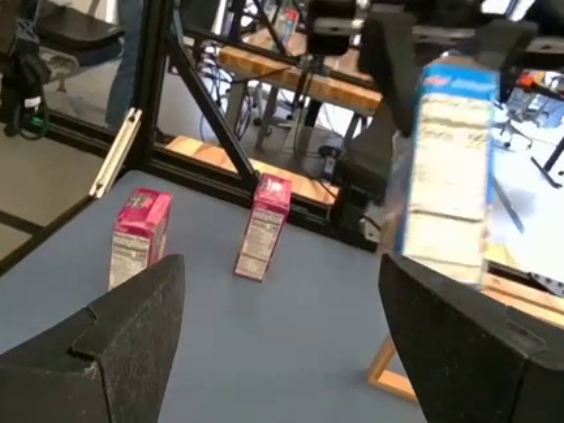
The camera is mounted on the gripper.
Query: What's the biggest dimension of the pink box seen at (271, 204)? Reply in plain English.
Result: My estimate is 13 centimeters.
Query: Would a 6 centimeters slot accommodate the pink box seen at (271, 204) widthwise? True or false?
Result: True.
